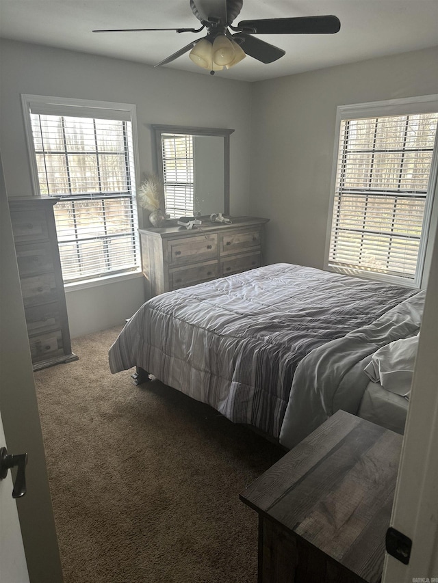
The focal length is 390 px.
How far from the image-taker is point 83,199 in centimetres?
375

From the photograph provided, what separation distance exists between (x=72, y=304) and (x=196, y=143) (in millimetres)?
2257

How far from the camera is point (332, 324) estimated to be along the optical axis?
229cm

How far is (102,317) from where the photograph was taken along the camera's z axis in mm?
4102

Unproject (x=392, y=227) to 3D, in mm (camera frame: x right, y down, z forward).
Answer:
(1773, -650, 3945)

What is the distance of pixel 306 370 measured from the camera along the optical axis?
1863 millimetres

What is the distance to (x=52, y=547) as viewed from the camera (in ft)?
4.37

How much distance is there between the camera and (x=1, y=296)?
1.09m

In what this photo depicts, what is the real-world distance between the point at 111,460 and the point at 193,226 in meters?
2.64

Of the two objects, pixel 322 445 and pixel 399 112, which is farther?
pixel 399 112

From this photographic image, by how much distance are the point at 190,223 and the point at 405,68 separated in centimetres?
249

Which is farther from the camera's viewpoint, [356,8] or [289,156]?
[289,156]

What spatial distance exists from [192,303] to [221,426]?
83 centimetres

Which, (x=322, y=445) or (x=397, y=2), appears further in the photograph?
(x=397, y=2)

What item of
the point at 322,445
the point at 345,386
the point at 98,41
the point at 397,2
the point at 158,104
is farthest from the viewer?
the point at 158,104

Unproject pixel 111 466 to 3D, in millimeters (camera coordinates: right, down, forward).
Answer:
(-599, 979, 2158)

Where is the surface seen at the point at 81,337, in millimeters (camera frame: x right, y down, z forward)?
(-1397, 465, 3912)

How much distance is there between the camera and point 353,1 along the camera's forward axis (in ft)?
7.88

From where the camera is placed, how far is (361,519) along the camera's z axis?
1023mm

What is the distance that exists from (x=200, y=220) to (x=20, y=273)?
2.16m

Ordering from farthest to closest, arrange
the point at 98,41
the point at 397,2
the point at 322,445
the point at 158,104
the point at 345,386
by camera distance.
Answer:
the point at 158,104, the point at 98,41, the point at 397,2, the point at 345,386, the point at 322,445

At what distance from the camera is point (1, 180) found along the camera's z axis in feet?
3.43

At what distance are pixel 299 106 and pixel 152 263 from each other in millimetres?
2441
